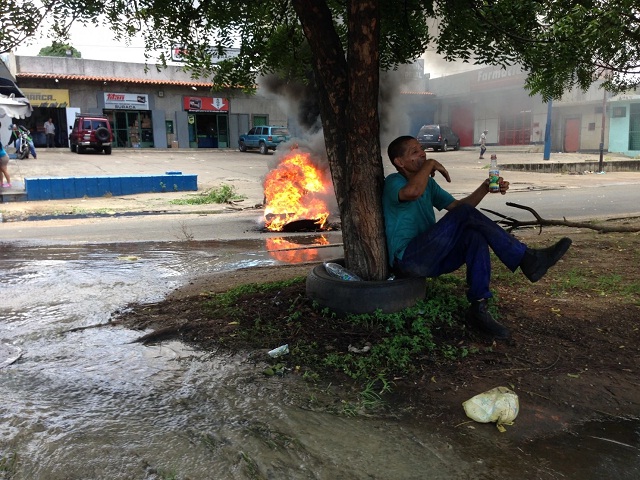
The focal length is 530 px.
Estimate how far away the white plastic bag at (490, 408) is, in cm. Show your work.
Edge pixels: (462, 403), (519, 407)
True span: about 30.5 cm
Apparent span = sqrt((519 - 462)^2 + (407 - 403)^2) = 57 px
Distance = focal length * true span / apparent span = 530 * 30.5 / 57 = 283.6 cm
